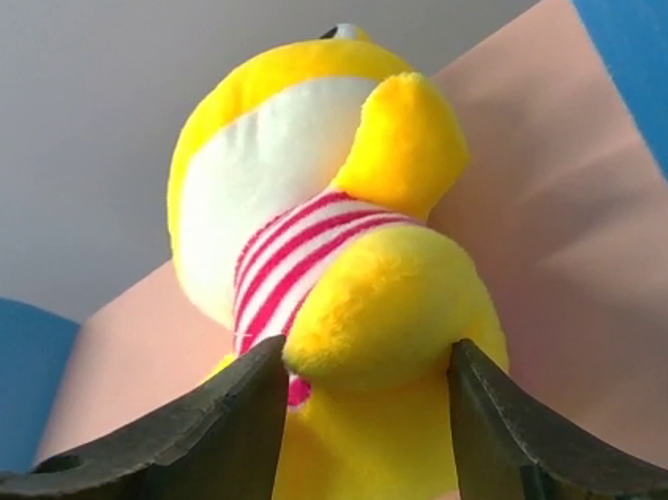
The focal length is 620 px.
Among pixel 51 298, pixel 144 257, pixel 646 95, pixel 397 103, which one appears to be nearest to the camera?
pixel 646 95

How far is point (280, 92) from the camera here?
0.199 meters

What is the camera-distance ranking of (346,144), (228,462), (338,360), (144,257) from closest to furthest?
(228,462), (338,360), (346,144), (144,257)

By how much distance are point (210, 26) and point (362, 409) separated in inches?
12.28

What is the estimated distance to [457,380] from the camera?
0.122 m

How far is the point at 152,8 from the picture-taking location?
1.263ft

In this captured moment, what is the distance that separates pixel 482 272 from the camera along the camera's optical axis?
212 mm

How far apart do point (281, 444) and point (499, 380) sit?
0.056 m

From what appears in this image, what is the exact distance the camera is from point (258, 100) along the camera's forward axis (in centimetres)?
20.1

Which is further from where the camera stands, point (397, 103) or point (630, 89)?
point (397, 103)

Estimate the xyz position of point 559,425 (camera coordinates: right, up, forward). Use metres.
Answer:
(0.033, -0.026, 0.087)

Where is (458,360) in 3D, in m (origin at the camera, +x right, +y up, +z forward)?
(0.026, -0.023, 0.126)

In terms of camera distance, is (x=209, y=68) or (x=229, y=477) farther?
(x=209, y=68)

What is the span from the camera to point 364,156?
17.3 centimetres

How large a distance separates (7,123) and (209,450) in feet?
1.559

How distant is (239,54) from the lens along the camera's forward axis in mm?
403

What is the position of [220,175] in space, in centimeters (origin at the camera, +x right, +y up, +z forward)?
(-3.5, 2.3, 20.0)

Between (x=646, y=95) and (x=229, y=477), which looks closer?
(x=646, y=95)

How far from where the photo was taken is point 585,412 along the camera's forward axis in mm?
158

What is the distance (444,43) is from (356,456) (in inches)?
11.67

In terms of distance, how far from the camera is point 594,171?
0.195 m

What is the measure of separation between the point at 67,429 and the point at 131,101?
0.765 feet

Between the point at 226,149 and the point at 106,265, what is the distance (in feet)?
1.566
